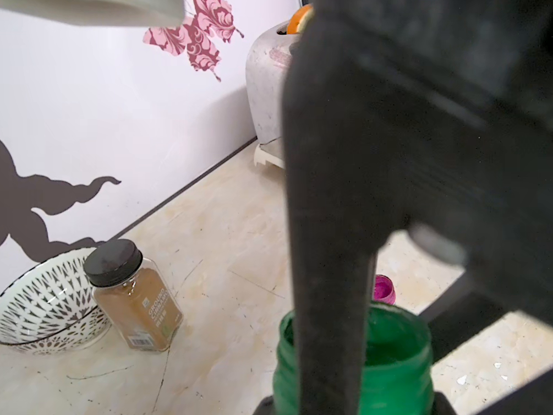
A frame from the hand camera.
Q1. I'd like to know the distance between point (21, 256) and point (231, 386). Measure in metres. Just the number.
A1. 0.339

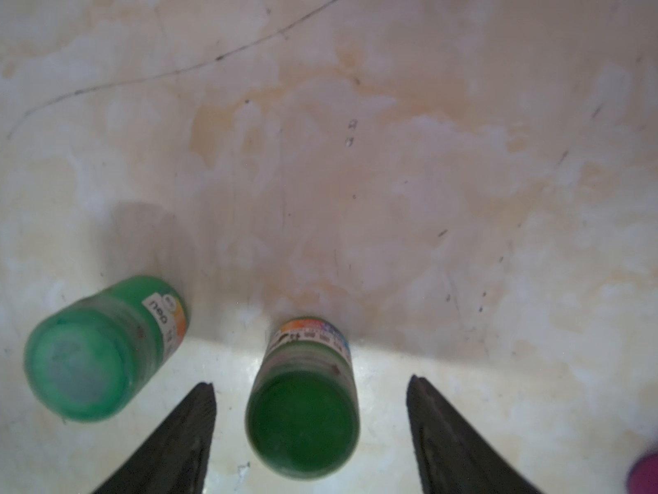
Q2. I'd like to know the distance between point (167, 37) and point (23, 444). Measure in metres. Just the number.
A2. 0.178

